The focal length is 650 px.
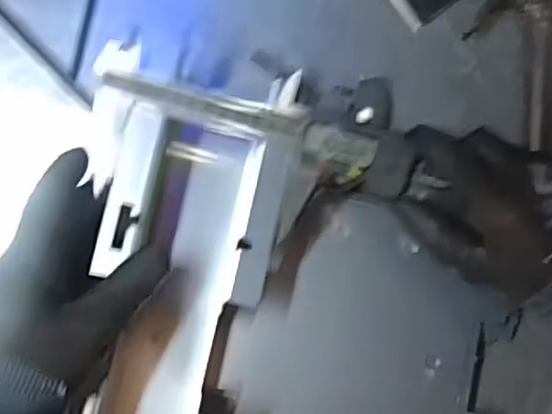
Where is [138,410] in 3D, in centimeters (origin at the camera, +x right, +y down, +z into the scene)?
(-9.0, 13.4, 42.1)

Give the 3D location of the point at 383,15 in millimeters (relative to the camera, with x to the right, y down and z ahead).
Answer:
(83, -146, 507)

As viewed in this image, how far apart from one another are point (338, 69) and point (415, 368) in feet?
0.76

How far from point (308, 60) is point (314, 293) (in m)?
0.18

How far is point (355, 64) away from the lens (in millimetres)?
508

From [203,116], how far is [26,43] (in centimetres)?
15.7

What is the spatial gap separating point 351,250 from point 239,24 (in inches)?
7.49

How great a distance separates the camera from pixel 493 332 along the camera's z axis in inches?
18.69

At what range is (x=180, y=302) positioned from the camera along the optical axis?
43.5cm

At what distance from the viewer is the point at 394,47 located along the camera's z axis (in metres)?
0.51

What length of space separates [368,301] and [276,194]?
11.5 cm

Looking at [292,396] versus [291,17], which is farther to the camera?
[291,17]

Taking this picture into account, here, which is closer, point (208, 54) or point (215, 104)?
point (215, 104)

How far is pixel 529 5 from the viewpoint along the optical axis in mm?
491

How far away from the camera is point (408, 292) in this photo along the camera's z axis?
460 millimetres

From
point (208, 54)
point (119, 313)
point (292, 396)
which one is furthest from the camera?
point (208, 54)

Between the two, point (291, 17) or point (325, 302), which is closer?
point (325, 302)

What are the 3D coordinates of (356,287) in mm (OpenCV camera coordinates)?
(58, 58, 458)

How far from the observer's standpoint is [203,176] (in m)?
0.44

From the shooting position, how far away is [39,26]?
0.46 metres

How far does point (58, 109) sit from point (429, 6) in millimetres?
288

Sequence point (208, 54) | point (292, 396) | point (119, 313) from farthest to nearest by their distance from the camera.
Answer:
point (208, 54) → point (292, 396) → point (119, 313)

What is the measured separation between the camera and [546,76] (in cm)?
49.1
